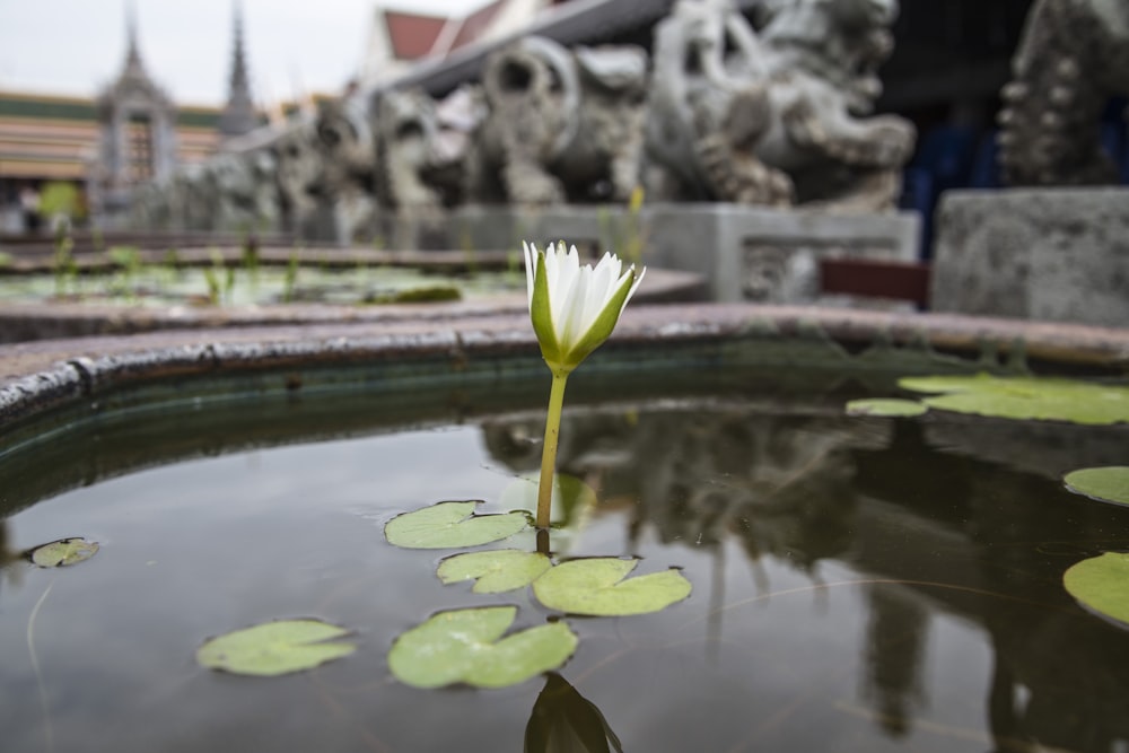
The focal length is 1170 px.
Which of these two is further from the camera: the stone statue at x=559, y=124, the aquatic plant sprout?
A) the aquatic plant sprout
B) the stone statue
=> B) the stone statue
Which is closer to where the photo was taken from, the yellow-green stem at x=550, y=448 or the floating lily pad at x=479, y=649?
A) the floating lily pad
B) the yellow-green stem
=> A) the floating lily pad
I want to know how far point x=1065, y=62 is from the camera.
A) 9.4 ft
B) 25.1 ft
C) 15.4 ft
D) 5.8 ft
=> D) 5.8 ft
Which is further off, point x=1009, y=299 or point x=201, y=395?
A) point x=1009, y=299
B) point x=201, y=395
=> A) point x=1009, y=299
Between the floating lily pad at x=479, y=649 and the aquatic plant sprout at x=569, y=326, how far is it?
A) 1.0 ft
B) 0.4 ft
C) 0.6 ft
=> C) 0.6 ft
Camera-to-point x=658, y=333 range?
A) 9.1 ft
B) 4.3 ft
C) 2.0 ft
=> B) 4.3 ft
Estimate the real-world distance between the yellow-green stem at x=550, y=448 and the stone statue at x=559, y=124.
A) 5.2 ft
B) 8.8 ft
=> B) 8.8 ft
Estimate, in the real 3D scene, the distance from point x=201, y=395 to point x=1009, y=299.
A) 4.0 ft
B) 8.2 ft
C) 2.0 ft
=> A) 4.0 ft
